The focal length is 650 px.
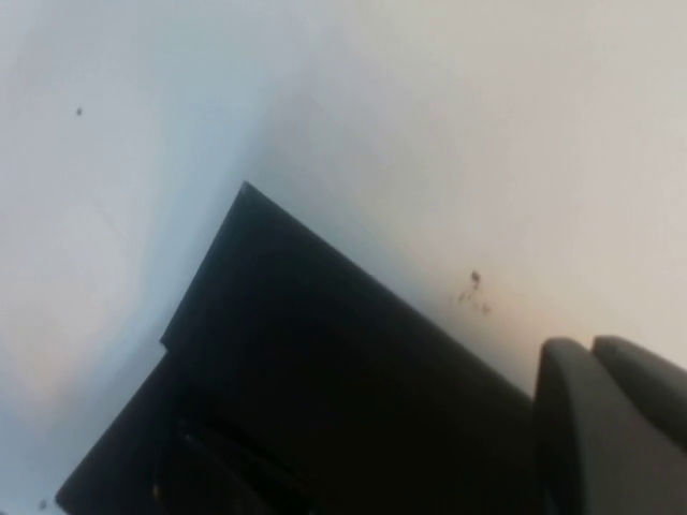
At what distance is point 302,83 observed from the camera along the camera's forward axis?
0.950 feet

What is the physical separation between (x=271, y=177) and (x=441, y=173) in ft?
0.248

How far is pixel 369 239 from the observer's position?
275 mm

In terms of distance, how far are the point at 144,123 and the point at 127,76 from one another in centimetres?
2.5

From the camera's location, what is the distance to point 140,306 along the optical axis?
0.295 m

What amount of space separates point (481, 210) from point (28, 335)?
8.38 inches

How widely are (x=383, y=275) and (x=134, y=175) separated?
12.9cm

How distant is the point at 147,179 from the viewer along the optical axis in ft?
1.004

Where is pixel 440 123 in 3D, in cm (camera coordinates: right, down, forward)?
(4.1, -6.2, 27.3)

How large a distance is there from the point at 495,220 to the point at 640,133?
6.4cm

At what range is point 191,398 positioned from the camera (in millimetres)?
245

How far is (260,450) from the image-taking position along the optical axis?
0.237m

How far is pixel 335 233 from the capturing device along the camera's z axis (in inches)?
11.02

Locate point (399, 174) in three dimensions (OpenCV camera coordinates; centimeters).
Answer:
(2.5, -4.1, 27.5)

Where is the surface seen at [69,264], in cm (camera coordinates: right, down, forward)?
(-12.9, -0.3, 31.0)

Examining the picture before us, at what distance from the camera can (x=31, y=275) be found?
12.34 inches

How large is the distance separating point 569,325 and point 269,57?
0.173m

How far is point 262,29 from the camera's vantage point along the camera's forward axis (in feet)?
0.971
